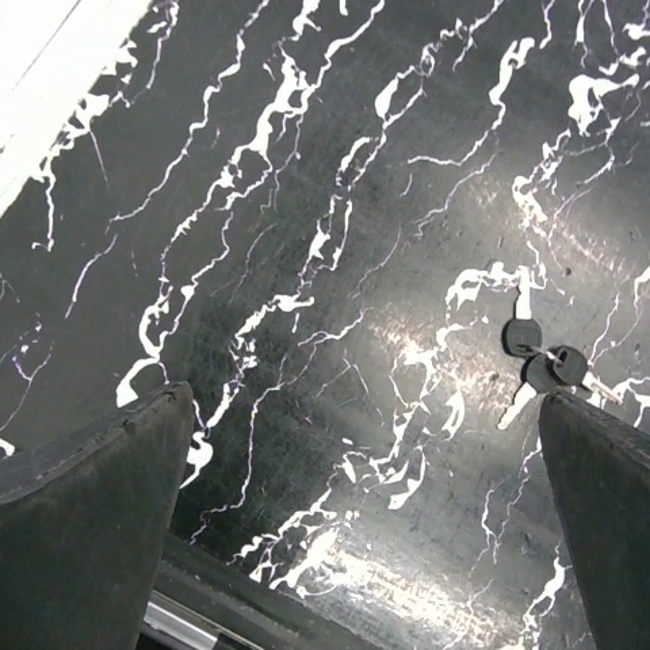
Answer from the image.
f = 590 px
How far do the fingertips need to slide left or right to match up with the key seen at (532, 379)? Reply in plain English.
For the fingers to line up with the key seen at (532, 379), the hand should shift 3.9 in to the right.
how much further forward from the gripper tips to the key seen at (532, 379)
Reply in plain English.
Counting only the direction the gripper points, the key seen at (532, 379) is ahead of the jaw tips by 4.7 in.
